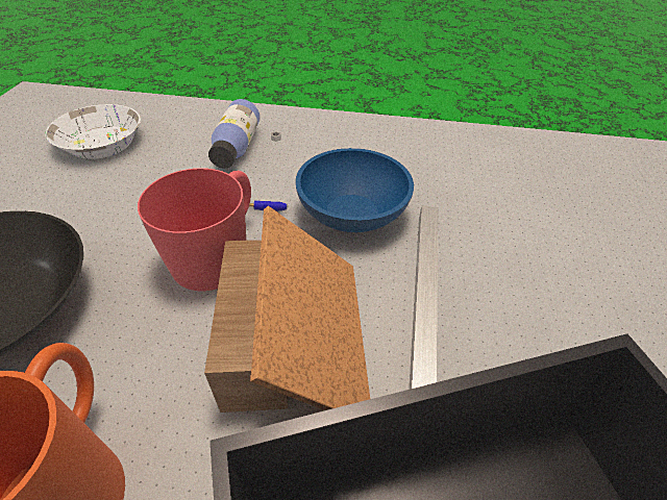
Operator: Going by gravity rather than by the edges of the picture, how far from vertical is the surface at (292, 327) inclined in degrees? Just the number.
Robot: 44
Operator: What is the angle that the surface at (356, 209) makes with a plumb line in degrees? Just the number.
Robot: 90
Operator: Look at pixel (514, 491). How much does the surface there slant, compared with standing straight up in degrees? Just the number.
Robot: 90
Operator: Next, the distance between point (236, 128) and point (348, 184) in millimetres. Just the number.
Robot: 151
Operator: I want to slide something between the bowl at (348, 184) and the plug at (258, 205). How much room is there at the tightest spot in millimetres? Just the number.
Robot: 23
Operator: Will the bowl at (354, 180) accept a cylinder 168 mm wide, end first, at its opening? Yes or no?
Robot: no
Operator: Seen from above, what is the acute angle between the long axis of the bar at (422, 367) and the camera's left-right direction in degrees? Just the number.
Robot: 80
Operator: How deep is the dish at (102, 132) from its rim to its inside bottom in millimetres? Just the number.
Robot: 22
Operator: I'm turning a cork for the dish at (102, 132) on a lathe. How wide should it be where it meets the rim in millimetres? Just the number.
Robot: 105
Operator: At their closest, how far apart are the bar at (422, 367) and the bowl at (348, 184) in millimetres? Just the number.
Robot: 18
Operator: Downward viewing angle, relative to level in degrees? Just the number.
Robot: 46
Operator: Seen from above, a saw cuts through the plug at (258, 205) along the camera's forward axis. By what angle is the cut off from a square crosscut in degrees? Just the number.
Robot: 3
